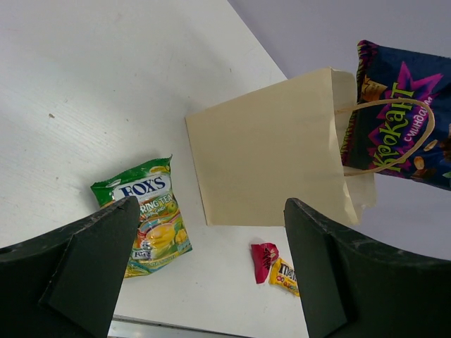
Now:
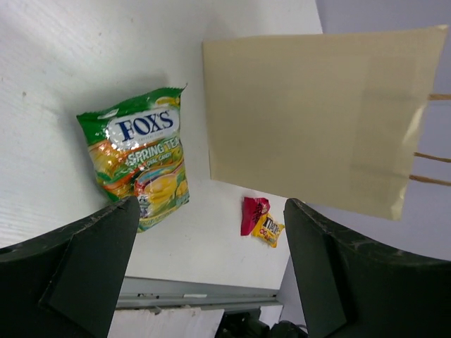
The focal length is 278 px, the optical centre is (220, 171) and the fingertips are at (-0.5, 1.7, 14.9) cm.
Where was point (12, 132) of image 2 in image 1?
[49, 203]
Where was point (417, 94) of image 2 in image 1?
[326, 112]
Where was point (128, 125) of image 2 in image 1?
[128, 189]
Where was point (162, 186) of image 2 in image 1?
[161, 233]
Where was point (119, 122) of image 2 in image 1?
[121, 187]
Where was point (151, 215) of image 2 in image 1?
[154, 258]
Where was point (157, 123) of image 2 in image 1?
[152, 186]
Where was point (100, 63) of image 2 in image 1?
[107, 151]
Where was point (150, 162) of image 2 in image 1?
[148, 214]
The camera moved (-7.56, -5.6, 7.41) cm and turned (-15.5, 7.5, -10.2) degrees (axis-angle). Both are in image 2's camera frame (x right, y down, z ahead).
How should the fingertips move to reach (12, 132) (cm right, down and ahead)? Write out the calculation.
Match in image 1: (49, 203)
Lens distortion: small
Without the rotation = (49, 203) rotated by (15.5, -7.5, 10.2) degrees = (-7, 89)
Parallax in y = 89 - 132 = -43 px
Pixels from centre = 89 - 171 = -82 px
Depth = (focal length * move down - pixels from centre * move ahead) / parallax = (278 * (-5.6) - (-82) * 7.41) / (-43) = (-1556.8 - (-607.62)) / (-43) = -949.18 / (-43) = 22.1 cm
Right of the camera: about -16.8 cm
Down from the camera: about -3.2 cm
Offset = (right, down, depth) - fingertips = (-16.8, -3.2, 22.1) - (-0.5, 1.7, 14.9) = (-16.3, -4.9, 7.2) cm
Between the fingers? no
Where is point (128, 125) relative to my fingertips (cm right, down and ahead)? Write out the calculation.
Match in image 1: (128, 189)
Lens distortion: small
Without the rotation = (128, 189) rotated by (15.5, -7.5, 10.2) degrees = (87, 90)
Parallax in x = 87 - 128 = -41 px
Pixels from centre = 87 - 220 = -133 px
Depth = (focal length * move right - pixels from centre * move ahead) / parallax = (278 * (-7.56) - (-133) * 7.41) / (-41) = (-2101.68 - (-985.53)) / (-41) = -1116.15 / (-41) = 27.2 cm
Right of the camera = (x - centre x) * depth / focal length = (128 - 220) * 27.2 / 278 = -9.0 cm
Down from the camera = (y - centre y) * depth / focal length = (125 - 171) * 27.2 / 278 = -4.5 cm
Offset = (right, down, depth) - fingertips = (-9.0, -4.5, 27.2) - (-0.5, 1.7, 14.9) = (-8.5, -6.2, 12.3) cm
Between the fingers? no
